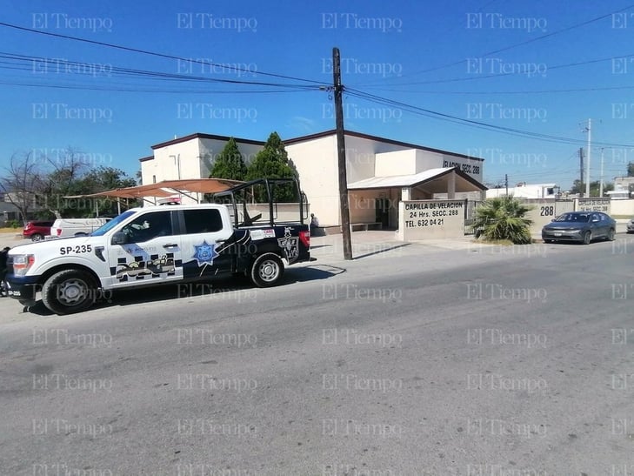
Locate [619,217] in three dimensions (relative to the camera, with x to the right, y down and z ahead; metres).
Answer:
(33.03, -2.19, 43.73)

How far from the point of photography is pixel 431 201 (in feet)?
67.9

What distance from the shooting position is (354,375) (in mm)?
4278

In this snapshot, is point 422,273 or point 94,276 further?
point 422,273

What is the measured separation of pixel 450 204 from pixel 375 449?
20.1 metres

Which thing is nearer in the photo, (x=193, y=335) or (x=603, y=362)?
(x=603, y=362)

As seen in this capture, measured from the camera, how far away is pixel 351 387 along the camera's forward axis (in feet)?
13.1

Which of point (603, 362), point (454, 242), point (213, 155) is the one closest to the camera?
point (603, 362)

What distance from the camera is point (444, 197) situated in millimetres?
25541

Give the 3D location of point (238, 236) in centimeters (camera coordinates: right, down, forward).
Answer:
(-168, -4, 858)

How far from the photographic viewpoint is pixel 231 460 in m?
2.87

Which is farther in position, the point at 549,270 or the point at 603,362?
the point at 549,270

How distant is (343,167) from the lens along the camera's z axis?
13.5 metres

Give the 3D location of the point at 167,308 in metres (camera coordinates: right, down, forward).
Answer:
(-2.71, 1.27, 7.24)

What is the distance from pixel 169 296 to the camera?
27.2ft

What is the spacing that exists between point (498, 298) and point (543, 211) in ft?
72.7

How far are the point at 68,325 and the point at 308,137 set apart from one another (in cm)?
2206

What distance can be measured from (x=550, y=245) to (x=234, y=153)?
58.8ft

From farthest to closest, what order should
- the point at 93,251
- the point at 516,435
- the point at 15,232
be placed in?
the point at 15,232
the point at 93,251
the point at 516,435

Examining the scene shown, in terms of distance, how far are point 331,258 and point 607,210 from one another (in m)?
27.9

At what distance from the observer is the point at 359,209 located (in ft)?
89.4

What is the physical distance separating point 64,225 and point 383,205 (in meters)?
19.6

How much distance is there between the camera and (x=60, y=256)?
22.5 ft
